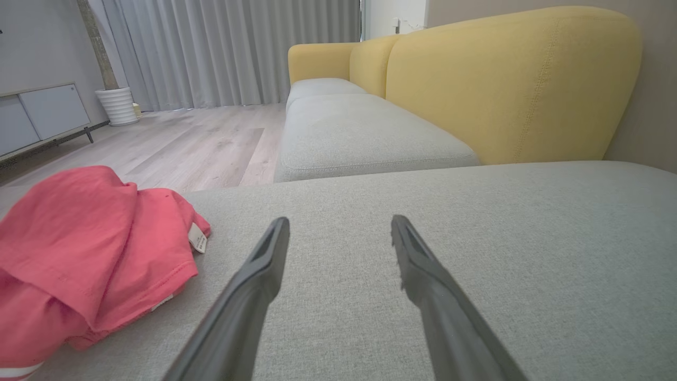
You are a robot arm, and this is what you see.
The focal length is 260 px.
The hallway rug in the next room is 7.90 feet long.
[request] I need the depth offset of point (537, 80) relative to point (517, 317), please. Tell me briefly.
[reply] Taking point (517, 317) as the reference, point (537, 80) is farther away by 0.359 m.
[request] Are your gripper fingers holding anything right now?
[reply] No, there is nothing between my gripper fingers.
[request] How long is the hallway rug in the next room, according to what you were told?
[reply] 7.90 feet
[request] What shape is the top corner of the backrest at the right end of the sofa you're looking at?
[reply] It is rounded.
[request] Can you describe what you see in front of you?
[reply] My two gripper fingers are over a grey seat cushion with a crumpled red piece of fabric on the left, and behind it are a yellow sofa backrest, a wooden floor, a white pot, a low cabinet and grey curtains.
